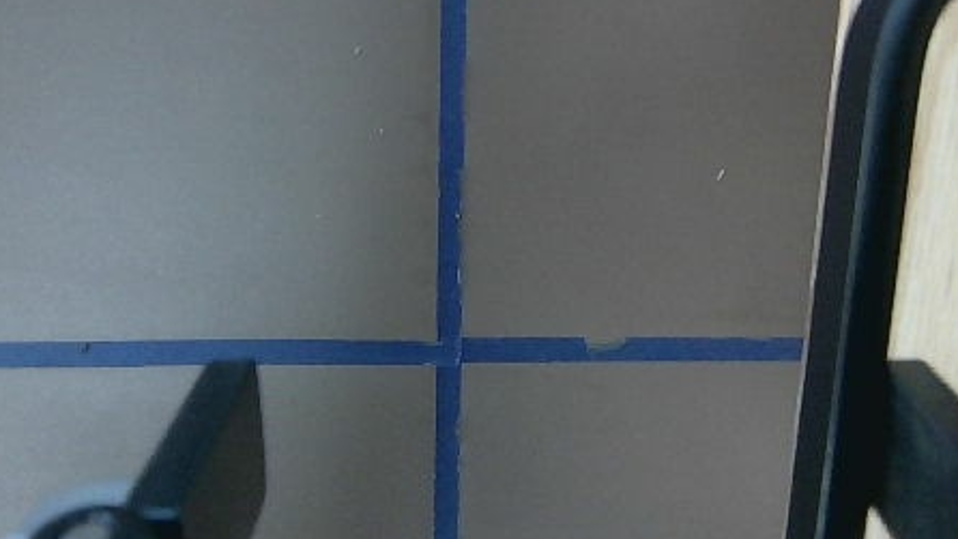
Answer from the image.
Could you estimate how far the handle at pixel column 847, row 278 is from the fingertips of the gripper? Estimated at 4.9 centimeters.
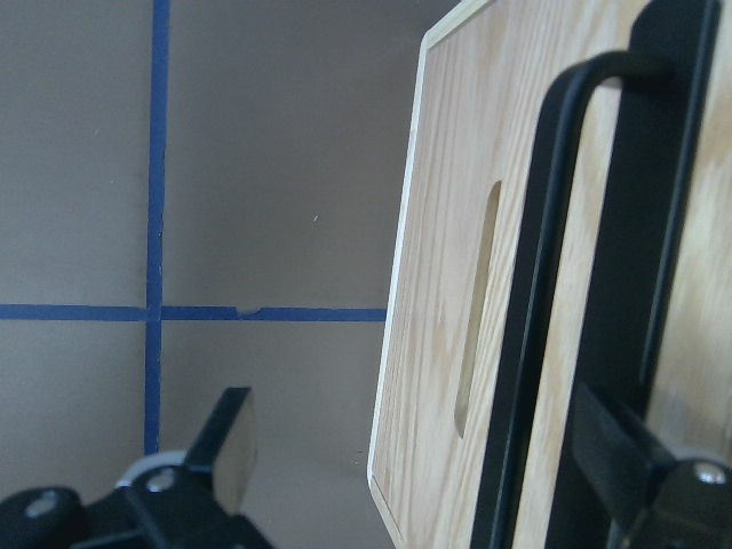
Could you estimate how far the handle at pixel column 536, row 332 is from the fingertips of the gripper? Estimated at 4.3 centimeters.
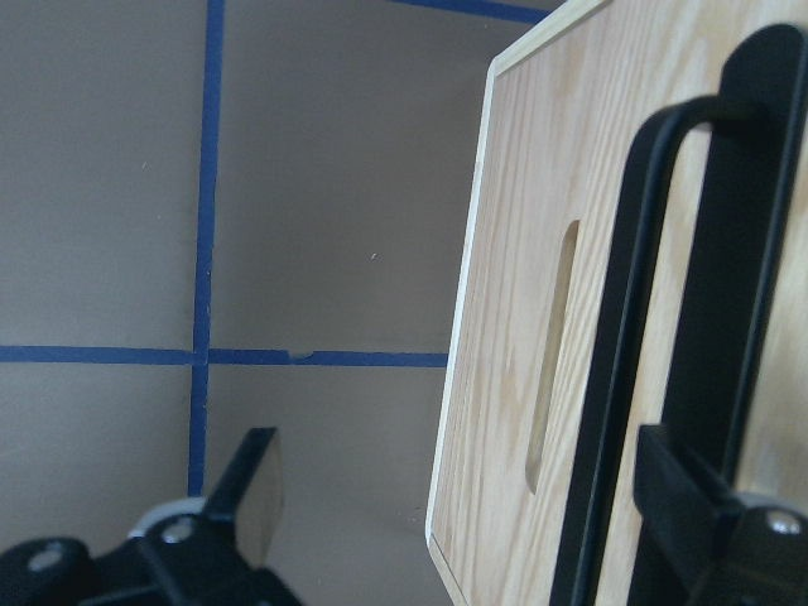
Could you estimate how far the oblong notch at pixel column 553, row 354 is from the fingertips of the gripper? Estimated at 11.1 centimeters.
